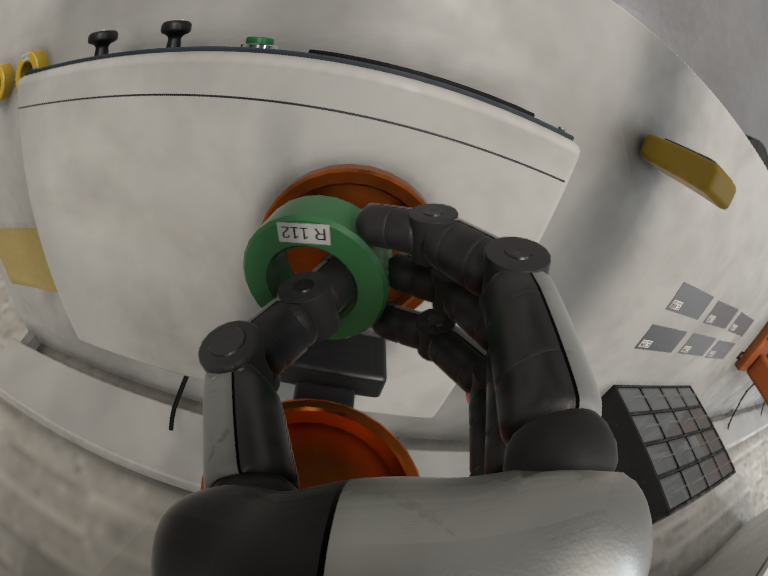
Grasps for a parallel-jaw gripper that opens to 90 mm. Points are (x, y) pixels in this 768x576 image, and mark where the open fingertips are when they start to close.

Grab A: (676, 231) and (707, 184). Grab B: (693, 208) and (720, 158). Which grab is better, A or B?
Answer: B

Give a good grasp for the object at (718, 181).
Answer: [[690, 199], [711, 156]]

